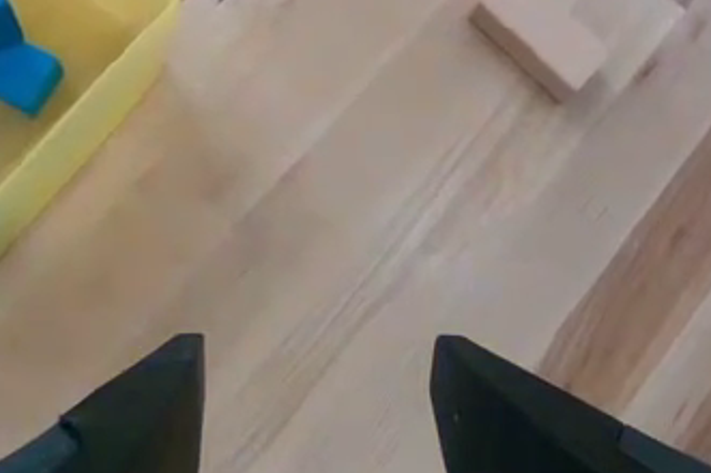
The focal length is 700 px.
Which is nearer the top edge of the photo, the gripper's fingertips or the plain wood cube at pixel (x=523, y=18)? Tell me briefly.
The plain wood cube at pixel (x=523, y=18) is closer to the top edge than the gripper's fingertips.

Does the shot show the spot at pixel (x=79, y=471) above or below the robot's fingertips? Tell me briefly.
In the shot, the spot at pixel (x=79, y=471) is below the robot's fingertips.

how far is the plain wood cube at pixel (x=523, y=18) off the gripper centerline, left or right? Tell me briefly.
0.106 meters to the right or so.

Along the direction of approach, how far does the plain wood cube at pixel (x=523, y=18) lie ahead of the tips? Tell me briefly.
0.237 meters in the pointing direction.

